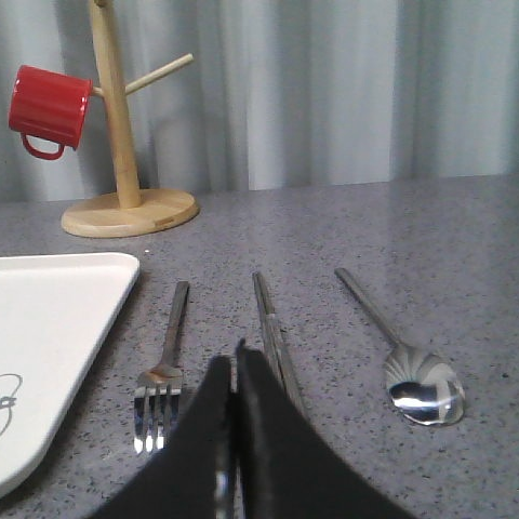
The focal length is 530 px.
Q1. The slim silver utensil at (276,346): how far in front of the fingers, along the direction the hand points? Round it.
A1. 7 inches

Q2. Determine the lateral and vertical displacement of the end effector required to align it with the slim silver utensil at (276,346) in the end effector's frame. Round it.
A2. right: 1 inch, down: 4 inches

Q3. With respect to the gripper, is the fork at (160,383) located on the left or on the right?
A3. left

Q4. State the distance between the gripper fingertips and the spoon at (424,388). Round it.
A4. 7 inches

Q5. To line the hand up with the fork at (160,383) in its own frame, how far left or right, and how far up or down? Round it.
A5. left: 1 inch / down: 3 inches

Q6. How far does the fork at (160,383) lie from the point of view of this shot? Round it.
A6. 11 inches

